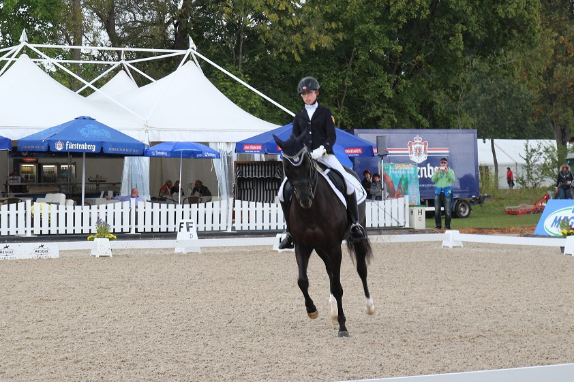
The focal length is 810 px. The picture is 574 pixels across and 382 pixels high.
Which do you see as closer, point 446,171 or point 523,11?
point 446,171

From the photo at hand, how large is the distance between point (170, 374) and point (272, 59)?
98.3 feet

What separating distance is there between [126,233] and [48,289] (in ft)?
31.0

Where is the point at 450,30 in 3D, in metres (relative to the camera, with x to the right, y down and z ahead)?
(7.10, -6.99, 35.05)

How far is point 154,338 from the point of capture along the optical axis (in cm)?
841

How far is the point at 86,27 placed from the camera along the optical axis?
3246 centimetres

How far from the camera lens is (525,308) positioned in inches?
408

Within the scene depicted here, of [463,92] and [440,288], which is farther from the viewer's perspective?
[463,92]

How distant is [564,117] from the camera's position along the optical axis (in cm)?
5255

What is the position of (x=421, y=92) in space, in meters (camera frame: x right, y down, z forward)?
(6.11, -4.48, 36.62)

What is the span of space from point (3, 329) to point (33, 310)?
4.65 ft

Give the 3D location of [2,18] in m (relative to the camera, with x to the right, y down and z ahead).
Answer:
(-11.70, -7.12, 33.25)

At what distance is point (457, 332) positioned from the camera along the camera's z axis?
8644 millimetres

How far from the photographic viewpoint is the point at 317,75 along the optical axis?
35.8 metres

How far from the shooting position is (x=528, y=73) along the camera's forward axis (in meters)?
41.1

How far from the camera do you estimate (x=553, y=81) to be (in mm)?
50406

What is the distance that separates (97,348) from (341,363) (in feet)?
8.04

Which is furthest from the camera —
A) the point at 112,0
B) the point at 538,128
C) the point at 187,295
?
the point at 538,128

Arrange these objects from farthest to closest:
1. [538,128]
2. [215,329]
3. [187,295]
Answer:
[538,128]
[187,295]
[215,329]

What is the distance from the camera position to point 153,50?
28571mm

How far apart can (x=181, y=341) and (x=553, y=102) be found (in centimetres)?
4887

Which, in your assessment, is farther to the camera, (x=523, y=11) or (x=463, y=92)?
(x=463, y=92)

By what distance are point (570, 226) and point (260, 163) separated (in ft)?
34.3
